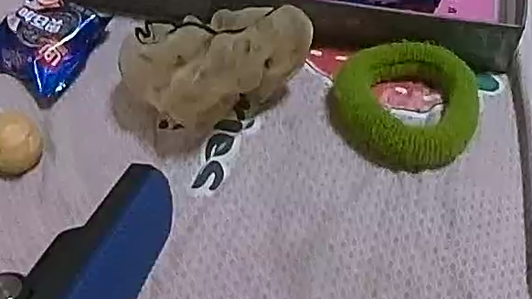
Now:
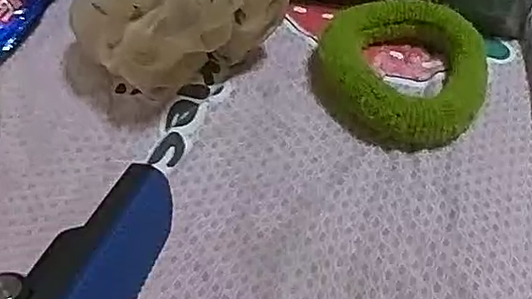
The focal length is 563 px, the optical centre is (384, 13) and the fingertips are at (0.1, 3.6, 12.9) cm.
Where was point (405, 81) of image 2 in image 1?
[409, 113]
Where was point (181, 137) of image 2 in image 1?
[220, 165]
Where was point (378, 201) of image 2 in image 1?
[389, 214]
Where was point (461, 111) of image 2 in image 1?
[456, 137]
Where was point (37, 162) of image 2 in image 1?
[90, 189]
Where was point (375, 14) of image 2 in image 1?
[381, 55]
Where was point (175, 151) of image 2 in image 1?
[216, 176]
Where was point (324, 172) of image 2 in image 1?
[342, 191]
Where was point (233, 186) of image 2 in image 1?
[266, 205]
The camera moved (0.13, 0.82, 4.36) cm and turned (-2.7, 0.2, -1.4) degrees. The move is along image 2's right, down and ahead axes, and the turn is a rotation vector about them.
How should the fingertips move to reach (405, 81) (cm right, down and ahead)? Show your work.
Match in image 1: (409, 113)
Lens distortion: small
Without the rotation = (409, 113) rotated by (2.7, -0.2, 1.4) degrees = (405, 86)
Shift in y = 86 − 81 = 5 px, too small to triangulate
Depth ≈ 25.3 cm
Right of the camera = (x − centre x) × depth / focal length = (405 − 384) × 25.3 / 563 = 0.9 cm
Down from the camera = (y − centre y) × depth / focal length = (81 − 13) × 25.3 / 563 = 3.1 cm
From the fingertips = (right, down, depth) − fingertips = (0.9, 3.1, 25.3) − (0.1, 3.6, 12.9) = (0.8, -0.5, 12.4) cm
Is that point where the fingertips would close? no
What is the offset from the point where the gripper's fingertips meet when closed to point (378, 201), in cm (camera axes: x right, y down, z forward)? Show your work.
Match in image 1: (389, 214)
Lens distortion: too large to triangulate
Depth ≈ 20.5 cm
Right of the camera ≈ -0.2 cm
Down from the camera ≈ 7.1 cm
From the fingertips = (right, down, depth) − fingertips = (-0.2, 7.1, 20.5) − (0.1, 3.6, 12.9) = (-0.3, 3.5, 7.6) cm
Is that point where the fingertips would close? no
